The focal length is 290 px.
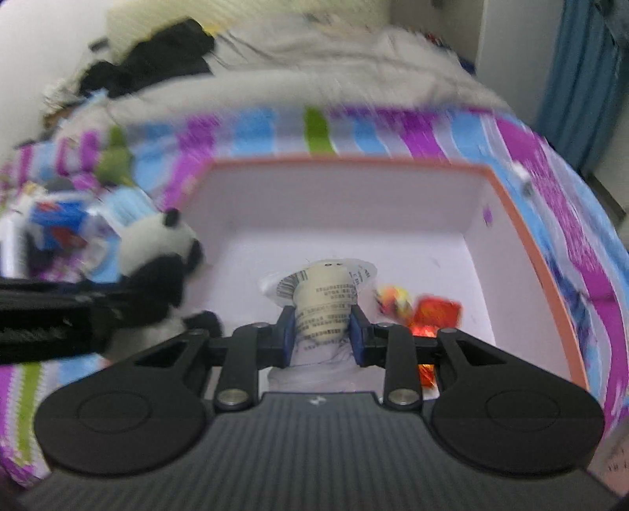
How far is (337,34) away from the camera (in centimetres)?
86.7

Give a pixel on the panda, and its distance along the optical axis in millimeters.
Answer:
(157, 252), 148 millimeters

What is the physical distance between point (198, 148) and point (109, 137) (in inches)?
10.67

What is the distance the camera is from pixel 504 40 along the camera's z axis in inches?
47.07

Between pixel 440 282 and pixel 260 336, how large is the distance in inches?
11.41

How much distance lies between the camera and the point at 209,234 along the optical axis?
33.3 cm

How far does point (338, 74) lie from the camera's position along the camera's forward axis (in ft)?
2.091

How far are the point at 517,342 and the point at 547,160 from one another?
17.36 inches

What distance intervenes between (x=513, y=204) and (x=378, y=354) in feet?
0.818

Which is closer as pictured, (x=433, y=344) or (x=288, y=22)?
(x=433, y=344)

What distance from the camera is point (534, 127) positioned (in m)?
1.702

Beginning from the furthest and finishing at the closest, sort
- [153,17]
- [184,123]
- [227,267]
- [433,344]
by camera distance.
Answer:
[153,17] → [184,123] → [227,267] → [433,344]

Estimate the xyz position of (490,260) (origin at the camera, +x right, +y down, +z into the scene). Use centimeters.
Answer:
(20.1, 1.9, 29.8)

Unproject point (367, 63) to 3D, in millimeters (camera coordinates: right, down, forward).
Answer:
(139, -507, 702)

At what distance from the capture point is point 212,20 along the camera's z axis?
4.290 feet

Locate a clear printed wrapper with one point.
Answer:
(324, 299)

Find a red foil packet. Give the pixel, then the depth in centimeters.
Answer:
(436, 315), 28.2 centimeters

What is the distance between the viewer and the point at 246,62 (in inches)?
31.34

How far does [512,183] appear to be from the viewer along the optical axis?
447mm

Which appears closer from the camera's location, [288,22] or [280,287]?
[280,287]
